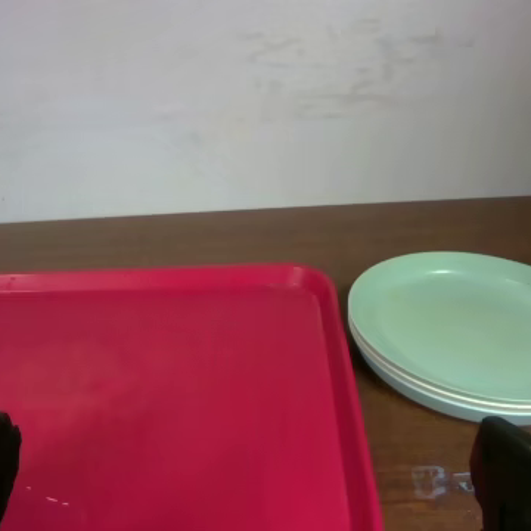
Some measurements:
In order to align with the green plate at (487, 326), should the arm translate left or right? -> The green plate at (487, 326)? right.
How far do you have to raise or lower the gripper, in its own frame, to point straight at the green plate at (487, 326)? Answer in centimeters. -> It's 12.7 cm down.
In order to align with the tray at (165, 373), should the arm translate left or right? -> The tray at (165, 373)? left.
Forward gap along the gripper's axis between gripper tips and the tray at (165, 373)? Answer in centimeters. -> 21.7 cm.
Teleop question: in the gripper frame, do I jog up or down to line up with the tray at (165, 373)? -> It's down in the gripper's frame.
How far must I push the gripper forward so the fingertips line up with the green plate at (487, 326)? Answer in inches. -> About 9.7 in.
